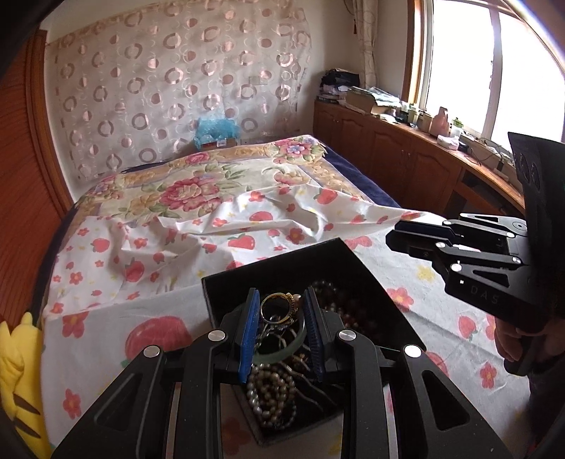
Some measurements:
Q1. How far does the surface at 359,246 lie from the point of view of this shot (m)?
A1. The camera is 0.27 m from the surface at 359,246.

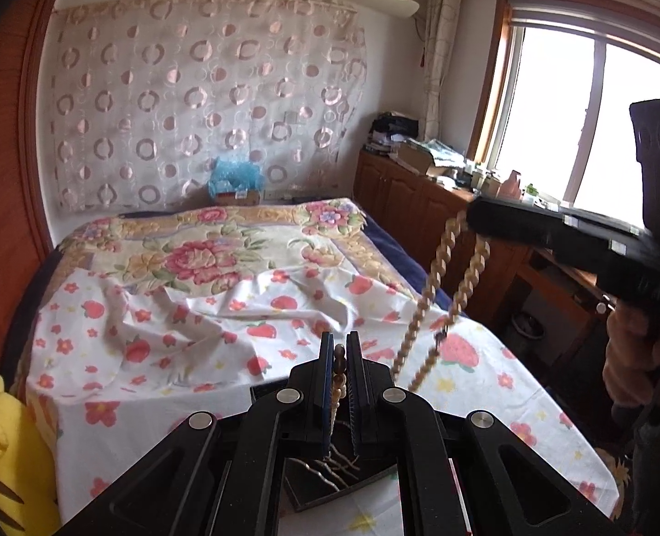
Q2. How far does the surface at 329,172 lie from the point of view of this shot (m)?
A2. The camera is 2.13 m from the surface at 329,172.

